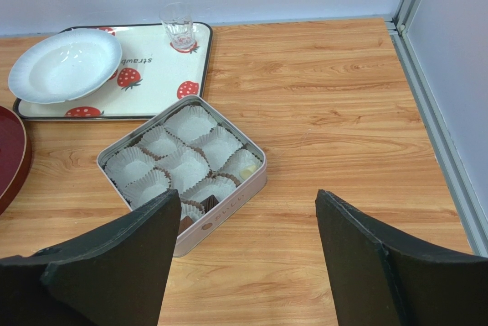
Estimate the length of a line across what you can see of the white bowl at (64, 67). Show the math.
True size ≈ 20.9 cm
Edge pixels: (8, 81), (121, 52)
Apparent size = √((121 − 8)² + (81 − 52)²) = 117 px
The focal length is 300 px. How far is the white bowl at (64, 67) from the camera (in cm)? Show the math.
Distance = focal length × true size ÷ apparent size = 300 × 20.9 ÷ 117 = 53.6 cm
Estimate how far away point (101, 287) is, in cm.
7.4
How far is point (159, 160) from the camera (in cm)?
43.4
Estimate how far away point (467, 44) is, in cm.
47.8
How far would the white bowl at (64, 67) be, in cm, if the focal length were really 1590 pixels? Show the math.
Distance = focal length × true size ÷ apparent size = 1590 × 20.9 ÷ 117 = 284.0 cm
